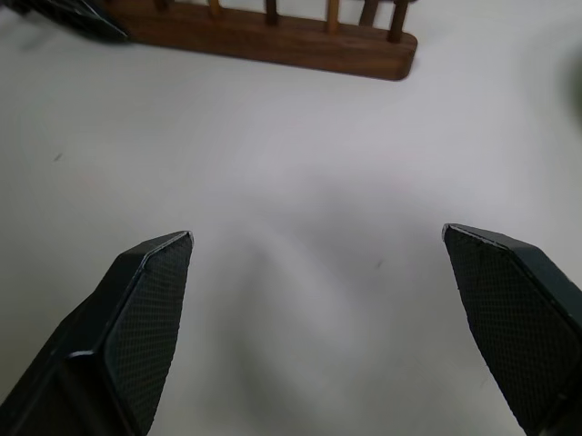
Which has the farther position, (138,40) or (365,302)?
(138,40)

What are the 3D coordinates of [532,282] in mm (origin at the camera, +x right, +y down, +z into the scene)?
(45, 12, 65)

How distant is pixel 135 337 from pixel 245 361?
0.08 meters

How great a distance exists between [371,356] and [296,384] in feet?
0.10

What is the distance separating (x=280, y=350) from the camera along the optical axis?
0.14m

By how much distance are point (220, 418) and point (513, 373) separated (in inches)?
3.54

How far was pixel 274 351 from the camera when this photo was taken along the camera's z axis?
135 millimetres

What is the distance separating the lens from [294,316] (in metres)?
0.14

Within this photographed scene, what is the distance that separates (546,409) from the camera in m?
0.06

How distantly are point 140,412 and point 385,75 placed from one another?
0.698 feet

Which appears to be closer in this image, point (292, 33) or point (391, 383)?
point (391, 383)

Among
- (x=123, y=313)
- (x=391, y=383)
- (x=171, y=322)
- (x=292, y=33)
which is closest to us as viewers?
(x=123, y=313)

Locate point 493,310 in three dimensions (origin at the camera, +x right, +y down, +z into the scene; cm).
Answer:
(4.5, 2.0, 7.7)

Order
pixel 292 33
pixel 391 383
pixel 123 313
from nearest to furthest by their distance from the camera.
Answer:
pixel 123 313 < pixel 391 383 < pixel 292 33

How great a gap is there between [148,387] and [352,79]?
207 mm

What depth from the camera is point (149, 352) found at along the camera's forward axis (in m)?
0.07

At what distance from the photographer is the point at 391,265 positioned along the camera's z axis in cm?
15.0

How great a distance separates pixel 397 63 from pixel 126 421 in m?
0.22

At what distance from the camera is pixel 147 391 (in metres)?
0.07

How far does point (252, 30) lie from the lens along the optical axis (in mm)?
219

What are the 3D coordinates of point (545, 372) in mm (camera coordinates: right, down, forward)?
(45, 27, 62)

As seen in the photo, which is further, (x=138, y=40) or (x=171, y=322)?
(x=138, y=40)

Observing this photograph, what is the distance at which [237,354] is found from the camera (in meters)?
0.13
